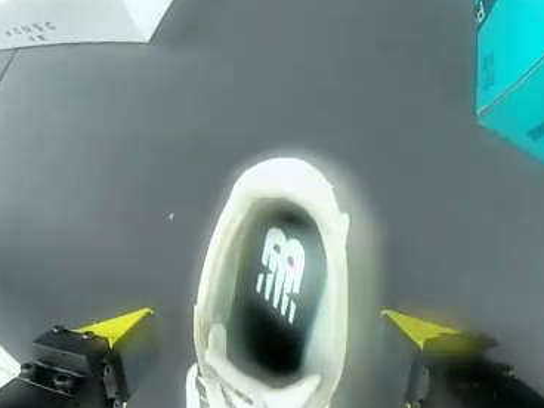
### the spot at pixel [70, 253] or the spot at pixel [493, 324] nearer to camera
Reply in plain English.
The spot at pixel [493, 324], I think.

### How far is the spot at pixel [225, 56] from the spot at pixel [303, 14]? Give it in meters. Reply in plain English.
Best guess: 0.095 m.

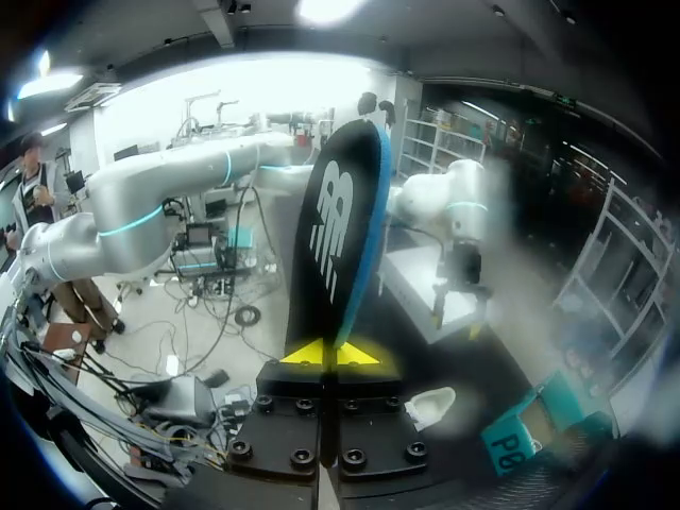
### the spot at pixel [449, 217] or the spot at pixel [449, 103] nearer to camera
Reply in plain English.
The spot at pixel [449, 217], I think.

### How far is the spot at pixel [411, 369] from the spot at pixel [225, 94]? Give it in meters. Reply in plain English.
Best guess: 4.675 m.

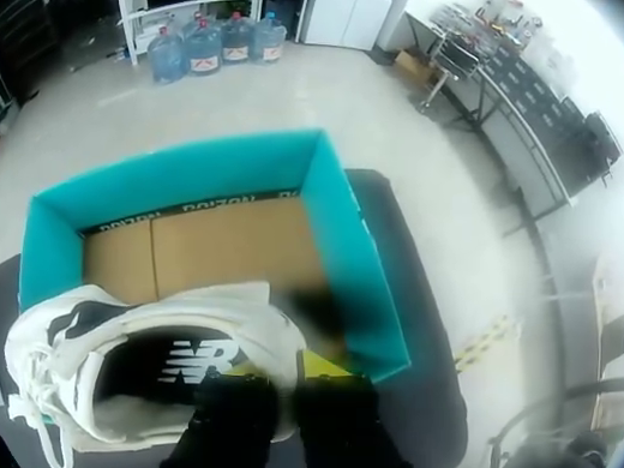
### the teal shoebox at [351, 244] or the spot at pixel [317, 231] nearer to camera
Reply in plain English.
The teal shoebox at [351, 244], I think.

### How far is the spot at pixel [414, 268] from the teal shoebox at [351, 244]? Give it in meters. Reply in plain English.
Best guess: 0.206 m.

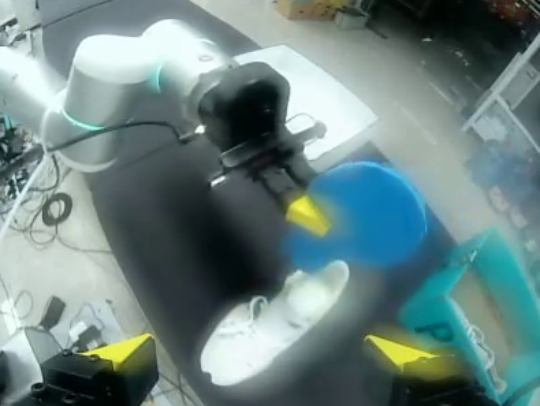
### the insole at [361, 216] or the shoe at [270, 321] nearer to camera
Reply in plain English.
The insole, I think.

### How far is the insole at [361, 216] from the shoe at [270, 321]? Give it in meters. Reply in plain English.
Best guess: 0.243 m.

